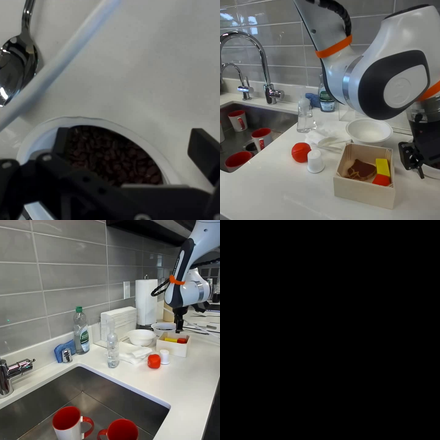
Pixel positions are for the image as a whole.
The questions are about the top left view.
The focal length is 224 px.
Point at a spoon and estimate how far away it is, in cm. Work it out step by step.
Position in the image: (13, 67)
Edge pixels: (2, 45), (38, 65)
Apparent span = √((38 − 2)² + (65 − 45)²) = 41 px
Physical span ≈ 4.1 cm
Distance = focal length × physical span / apparent span = 224 × 4.1 / 41 = 22.4 cm
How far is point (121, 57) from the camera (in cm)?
20.0
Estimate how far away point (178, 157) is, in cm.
20.7
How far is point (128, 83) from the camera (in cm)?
20.5
